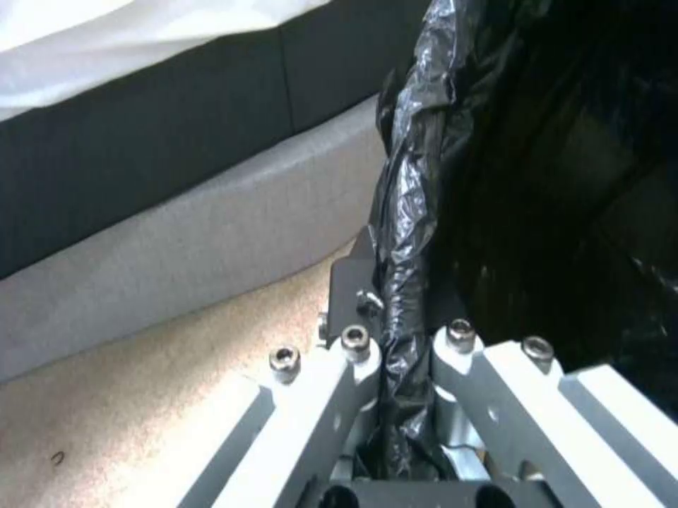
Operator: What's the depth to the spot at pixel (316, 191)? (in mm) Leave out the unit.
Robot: 551
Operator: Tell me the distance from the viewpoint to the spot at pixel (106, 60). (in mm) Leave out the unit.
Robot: 330
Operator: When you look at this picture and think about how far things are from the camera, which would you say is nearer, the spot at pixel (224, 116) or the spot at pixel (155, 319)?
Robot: spot at pixel (224, 116)
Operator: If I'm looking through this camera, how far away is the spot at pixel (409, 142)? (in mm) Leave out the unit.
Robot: 112
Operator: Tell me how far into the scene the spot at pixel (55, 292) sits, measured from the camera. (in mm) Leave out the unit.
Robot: 457
